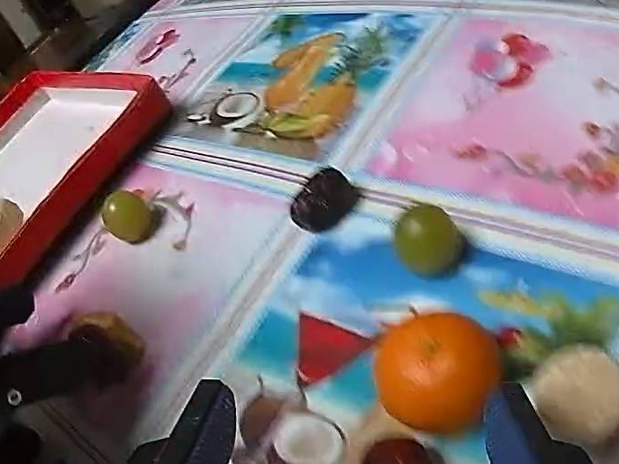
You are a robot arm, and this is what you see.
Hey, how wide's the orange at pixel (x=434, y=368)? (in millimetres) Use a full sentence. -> The physical width of the orange at pixel (x=434, y=368) comes out to 36 mm.
